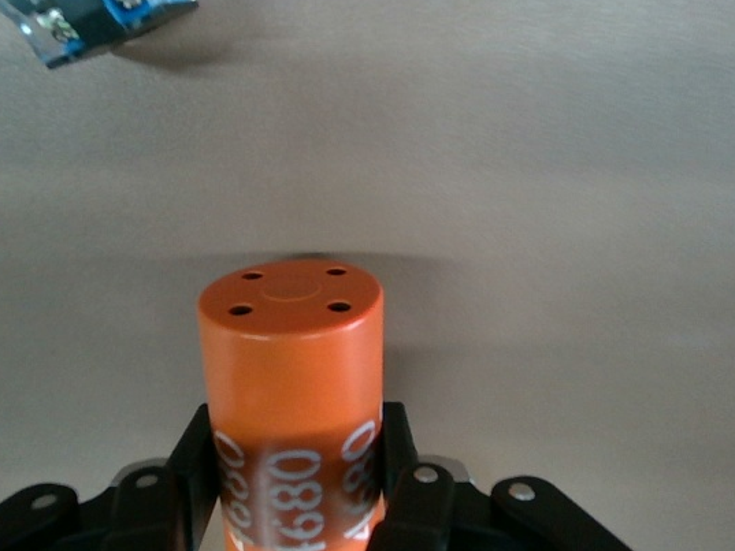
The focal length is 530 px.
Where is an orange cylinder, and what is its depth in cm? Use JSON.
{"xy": [290, 328], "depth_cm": 11.2}
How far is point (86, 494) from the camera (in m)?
0.191
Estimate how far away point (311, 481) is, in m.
0.120
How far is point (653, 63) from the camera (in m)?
0.140
